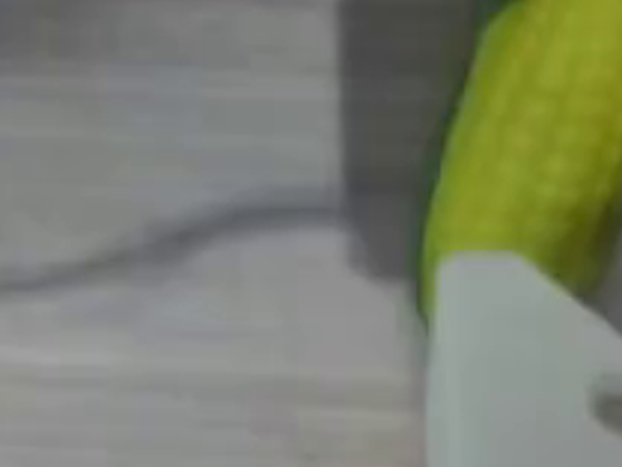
Estimate how far from the lens the spot at pixel (x=159, y=269) is. Answer in centimetres. Just the number.

22.6

Estimate the distance from the camera to the spot at pixel (x=69, y=287). Answer in centimetres. Just the number.

22.9

How far into the scene is the vegetable at (x=549, y=111), counting from the camera? Answer in centimetres. Just the number.

19.0

Tell me: the spot at pixel (x=13, y=60) or the spot at pixel (x=102, y=361), which is nearer the camera?

spot at pixel (x=13, y=60)

please estimate depth for the spot at pixel (x=55, y=322)
Answer in centimetres. Just the number.

23.4

depth of the spot at pixel (x=159, y=275)
Answer in centimetres. Just the number.

22.7

Depth of the spot at pixel (x=355, y=364) from the viewer? Answer in centimetres. Just the number.

23.7

Using depth, how far is the spot at pixel (x=355, y=364) from the vegetable at (x=549, y=111)? Answer in centimetres. Just the number.

7.6

